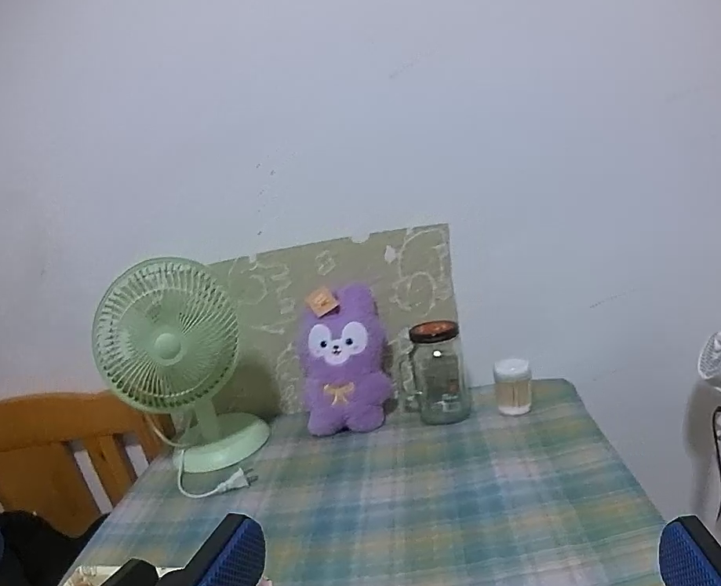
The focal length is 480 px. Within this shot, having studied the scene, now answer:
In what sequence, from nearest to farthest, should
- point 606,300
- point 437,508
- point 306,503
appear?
point 437,508, point 306,503, point 606,300

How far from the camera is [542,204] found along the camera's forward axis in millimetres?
730

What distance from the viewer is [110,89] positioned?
76.2 cm

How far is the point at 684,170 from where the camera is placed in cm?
68.3

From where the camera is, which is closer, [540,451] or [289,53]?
[540,451]

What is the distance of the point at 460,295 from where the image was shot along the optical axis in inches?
30.47

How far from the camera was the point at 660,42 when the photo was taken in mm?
642

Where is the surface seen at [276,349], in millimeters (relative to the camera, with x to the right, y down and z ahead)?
(-146, 92, 825)

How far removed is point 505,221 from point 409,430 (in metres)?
0.361

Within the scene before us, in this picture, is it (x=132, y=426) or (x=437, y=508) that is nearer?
(x=437, y=508)

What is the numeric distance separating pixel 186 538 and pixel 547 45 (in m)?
0.881

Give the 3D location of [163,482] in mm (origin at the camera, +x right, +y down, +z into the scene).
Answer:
(-319, 273, 668)

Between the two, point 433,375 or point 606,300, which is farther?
point 606,300

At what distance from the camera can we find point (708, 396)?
0.747 metres

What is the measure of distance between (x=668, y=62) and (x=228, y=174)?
764 millimetres

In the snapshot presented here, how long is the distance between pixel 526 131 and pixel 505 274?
238 millimetres

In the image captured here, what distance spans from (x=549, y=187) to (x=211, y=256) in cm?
56.6

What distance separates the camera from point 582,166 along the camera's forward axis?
0.709m

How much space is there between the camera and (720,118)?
2.137 feet

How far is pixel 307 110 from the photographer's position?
743 millimetres

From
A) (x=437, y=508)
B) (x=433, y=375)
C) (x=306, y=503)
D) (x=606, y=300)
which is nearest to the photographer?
(x=437, y=508)

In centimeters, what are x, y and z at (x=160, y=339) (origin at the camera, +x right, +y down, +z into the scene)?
(-26.7, 5.1, 60.1)

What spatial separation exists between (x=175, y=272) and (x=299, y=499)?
0.334 m
